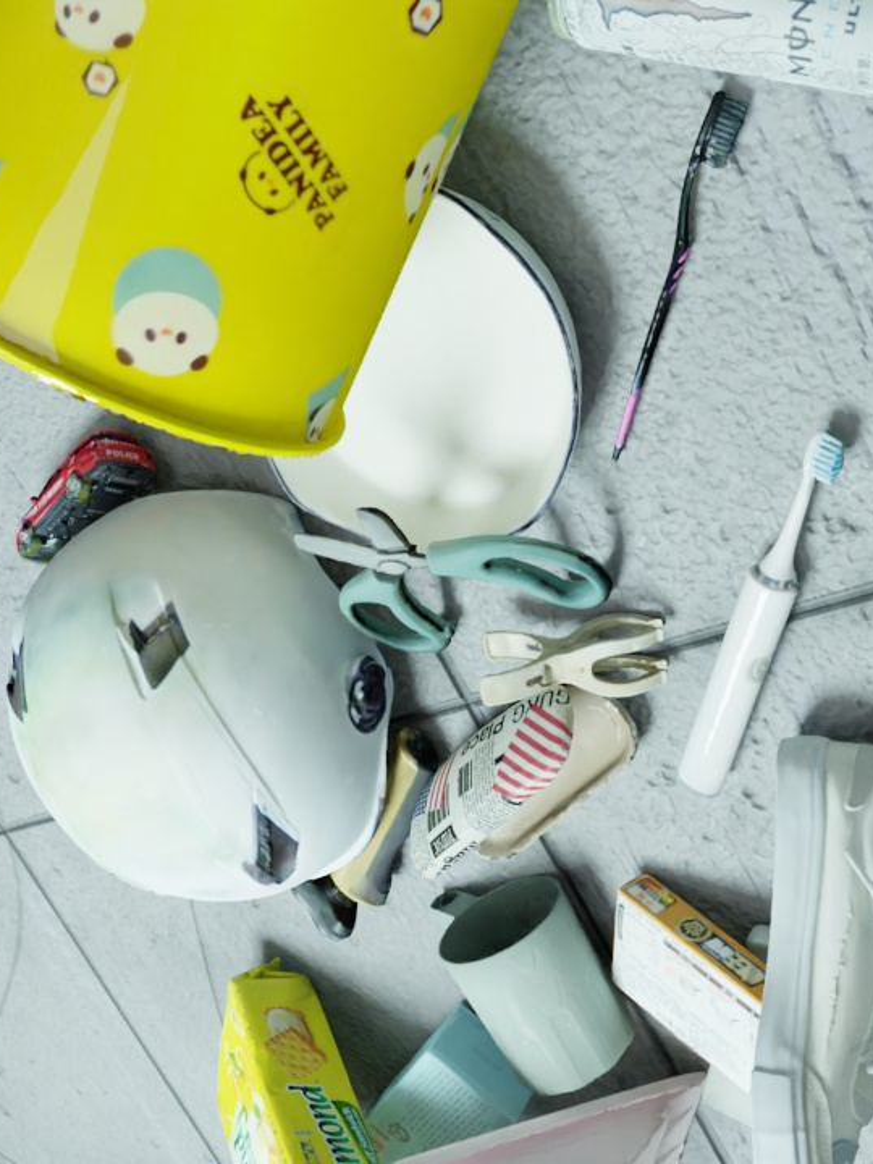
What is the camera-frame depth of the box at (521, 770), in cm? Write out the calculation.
Edges: (414, 871), (612, 699)
True size parallel to the image plane ≈ 14.7 cm
Size in pixels = √((612 − 414)² + (871 − 699)²) = 262 px
Focal length ≈ 1480 px
Distance = focal length × true size / size in pixels = 1480 × 14.7 / 262 = 83.0 cm
